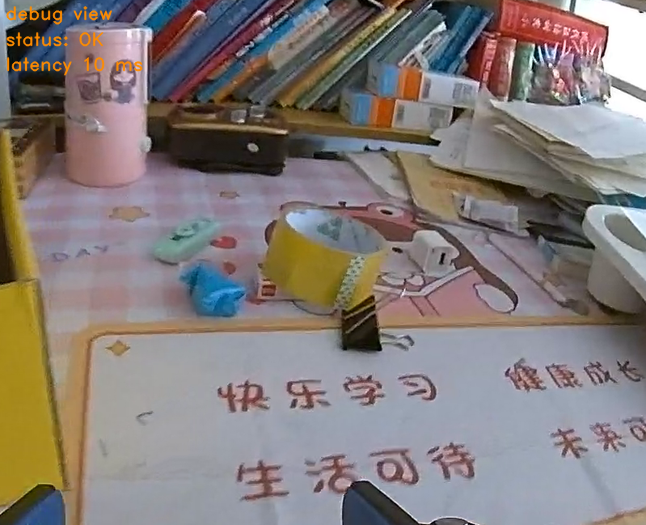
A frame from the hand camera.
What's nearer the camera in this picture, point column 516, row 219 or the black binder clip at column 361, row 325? black binder clip at column 361, row 325
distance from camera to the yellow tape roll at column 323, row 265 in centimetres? 40.4
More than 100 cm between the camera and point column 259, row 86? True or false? False
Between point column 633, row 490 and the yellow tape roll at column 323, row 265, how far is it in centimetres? 24.9
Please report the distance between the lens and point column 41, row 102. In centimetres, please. 65.6
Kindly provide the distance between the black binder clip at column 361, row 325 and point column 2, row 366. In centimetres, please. 24.2
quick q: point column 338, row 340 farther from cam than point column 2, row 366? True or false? True
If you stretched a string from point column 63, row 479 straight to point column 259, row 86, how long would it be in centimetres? 62.5
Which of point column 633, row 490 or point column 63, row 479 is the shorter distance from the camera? point column 63, row 479
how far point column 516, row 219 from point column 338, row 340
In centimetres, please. 33.0
